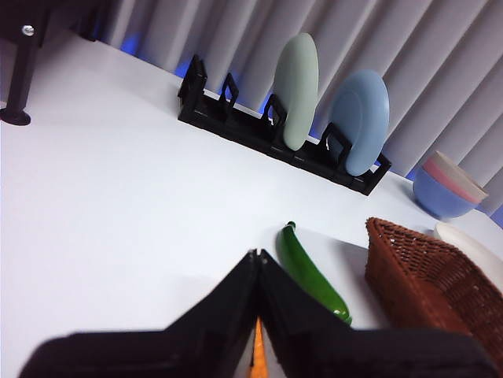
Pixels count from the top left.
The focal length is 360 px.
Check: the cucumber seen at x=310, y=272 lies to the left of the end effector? no
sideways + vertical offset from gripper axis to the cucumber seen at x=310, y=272 right 5.3 centimeters, down 12.9 centimeters
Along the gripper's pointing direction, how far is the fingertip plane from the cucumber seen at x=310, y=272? roughly 18.8 centimeters
